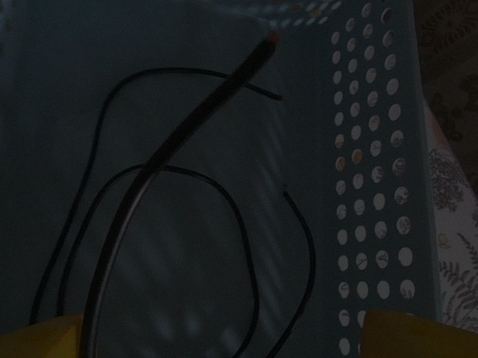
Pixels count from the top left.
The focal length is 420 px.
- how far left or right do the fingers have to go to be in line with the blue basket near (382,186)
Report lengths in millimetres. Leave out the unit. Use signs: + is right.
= +82
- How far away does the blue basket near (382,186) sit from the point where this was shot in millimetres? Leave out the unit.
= 218
